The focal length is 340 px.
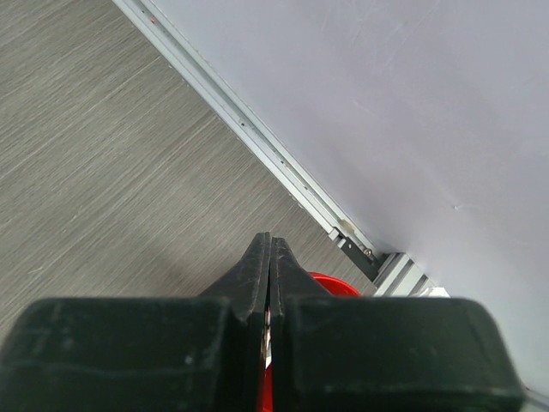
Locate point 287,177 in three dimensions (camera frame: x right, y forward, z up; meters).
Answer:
(0.015, 0.433, 0.036)

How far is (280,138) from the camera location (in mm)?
452

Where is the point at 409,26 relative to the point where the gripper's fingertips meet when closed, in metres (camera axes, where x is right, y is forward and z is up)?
(0.090, 0.067, 0.135)

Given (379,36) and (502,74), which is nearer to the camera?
(502,74)

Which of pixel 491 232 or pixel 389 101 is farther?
pixel 491 232

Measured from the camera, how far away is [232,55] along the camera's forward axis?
15.27 inches

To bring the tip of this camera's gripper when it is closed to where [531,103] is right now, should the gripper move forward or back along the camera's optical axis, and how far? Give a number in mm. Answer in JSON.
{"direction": "forward", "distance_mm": 51}

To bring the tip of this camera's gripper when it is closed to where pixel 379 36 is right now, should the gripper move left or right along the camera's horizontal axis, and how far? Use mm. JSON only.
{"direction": "right", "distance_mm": 77}

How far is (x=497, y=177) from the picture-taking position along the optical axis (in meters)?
0.26

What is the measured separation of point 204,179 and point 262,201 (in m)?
0.07

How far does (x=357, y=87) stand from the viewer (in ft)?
0.95

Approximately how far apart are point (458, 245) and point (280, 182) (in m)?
0.21

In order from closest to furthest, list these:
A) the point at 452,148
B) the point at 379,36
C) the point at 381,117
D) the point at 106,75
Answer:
the point at 379,36, the point at 452,148, the point at 381,117, the point at 106,75

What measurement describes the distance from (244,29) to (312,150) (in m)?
0.16

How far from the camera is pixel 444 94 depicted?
23.5cm

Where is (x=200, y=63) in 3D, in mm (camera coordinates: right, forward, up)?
(-98, 435, 184)

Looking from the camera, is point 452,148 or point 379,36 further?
point 452,148

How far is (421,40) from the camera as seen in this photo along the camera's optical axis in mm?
218

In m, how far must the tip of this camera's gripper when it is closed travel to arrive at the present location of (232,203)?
0.24

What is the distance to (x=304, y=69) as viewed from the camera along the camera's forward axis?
320 mm

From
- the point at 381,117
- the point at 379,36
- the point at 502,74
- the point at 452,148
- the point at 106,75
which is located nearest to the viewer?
the point at 502,74

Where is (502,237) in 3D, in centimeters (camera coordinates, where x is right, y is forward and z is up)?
(20.4, 30.0, -2.9)

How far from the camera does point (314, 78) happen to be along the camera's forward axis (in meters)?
0.32

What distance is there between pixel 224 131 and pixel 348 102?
0.15 metres

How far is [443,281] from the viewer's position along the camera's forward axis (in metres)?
0.43

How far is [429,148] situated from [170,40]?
1.085 ft

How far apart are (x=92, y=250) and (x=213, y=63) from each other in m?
0.27
